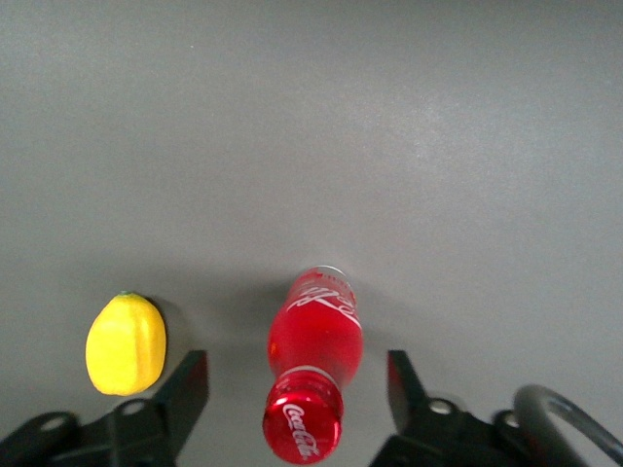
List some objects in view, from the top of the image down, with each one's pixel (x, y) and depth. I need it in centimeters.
- yellow lemon: [127, 341]; 26.8 cm
- red coca-cola bottle: [315, 343]; 15.6 cm

